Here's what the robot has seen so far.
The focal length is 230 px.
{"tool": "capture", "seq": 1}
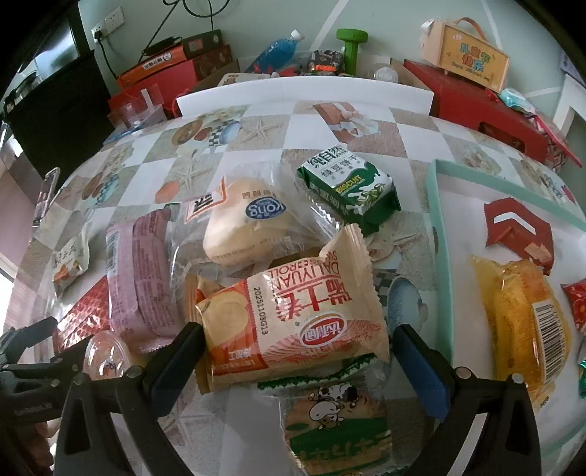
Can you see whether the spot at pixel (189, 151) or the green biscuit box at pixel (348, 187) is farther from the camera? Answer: The spot at pixel (189, 151)
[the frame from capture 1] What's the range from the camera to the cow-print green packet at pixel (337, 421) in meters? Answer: 0.078 m
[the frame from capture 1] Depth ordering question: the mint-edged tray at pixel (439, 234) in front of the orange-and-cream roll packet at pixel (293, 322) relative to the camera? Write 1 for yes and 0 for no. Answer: 0
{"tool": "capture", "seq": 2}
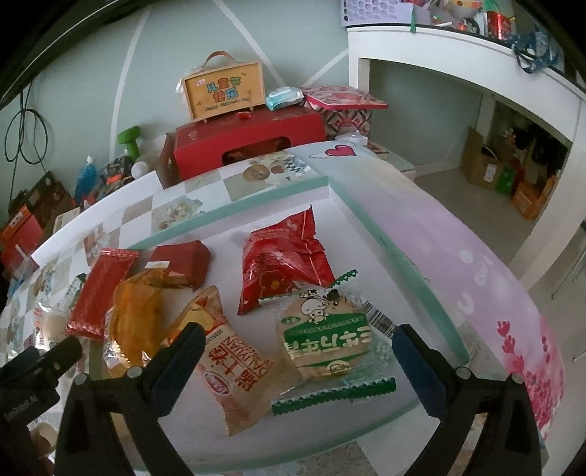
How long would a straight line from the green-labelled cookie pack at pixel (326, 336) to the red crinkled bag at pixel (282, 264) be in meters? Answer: 0.063 m
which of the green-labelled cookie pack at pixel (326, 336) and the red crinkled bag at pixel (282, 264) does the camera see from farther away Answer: The red crinkled bag
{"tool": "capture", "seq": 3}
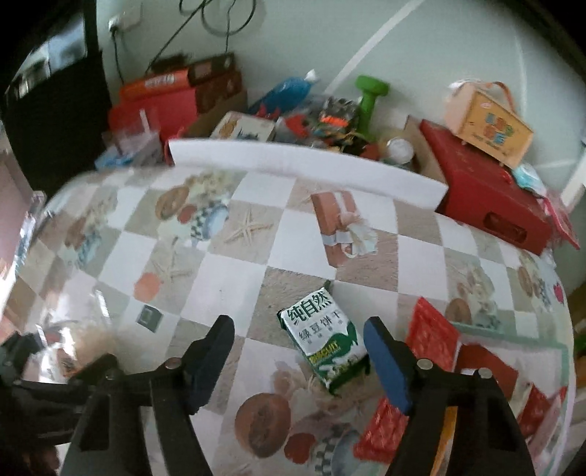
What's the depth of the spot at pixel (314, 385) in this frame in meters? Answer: 0.149 m
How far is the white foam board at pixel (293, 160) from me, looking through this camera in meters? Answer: 0.263 m
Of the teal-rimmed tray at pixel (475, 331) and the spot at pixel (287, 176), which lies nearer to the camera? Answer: The teal-rimmed tray at pixel (475, 331)
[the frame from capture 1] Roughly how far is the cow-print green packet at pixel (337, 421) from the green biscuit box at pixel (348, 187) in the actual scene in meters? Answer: 0.133 m
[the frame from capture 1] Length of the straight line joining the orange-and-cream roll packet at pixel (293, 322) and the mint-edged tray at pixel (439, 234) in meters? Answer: 0.108 m
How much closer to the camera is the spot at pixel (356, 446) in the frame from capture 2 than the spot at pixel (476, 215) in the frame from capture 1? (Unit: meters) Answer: 0.038 m
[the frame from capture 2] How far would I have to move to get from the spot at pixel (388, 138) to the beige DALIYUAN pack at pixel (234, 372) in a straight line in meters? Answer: 1.049 m
